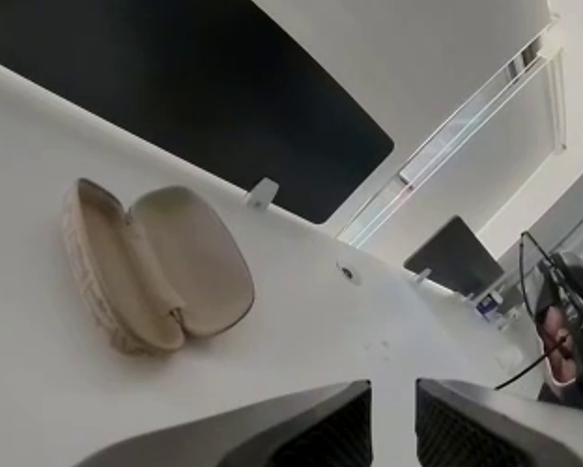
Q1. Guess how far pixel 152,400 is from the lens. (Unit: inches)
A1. 7.6 inches.

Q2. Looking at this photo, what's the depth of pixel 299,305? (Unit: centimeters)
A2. 39.3 centimeters.

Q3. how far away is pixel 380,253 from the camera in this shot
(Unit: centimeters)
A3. 109.5 centimeters.

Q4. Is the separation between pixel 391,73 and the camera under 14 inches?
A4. No.

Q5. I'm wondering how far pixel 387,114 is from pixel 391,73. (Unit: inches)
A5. 4.3 inches.

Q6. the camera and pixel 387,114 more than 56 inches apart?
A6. No.

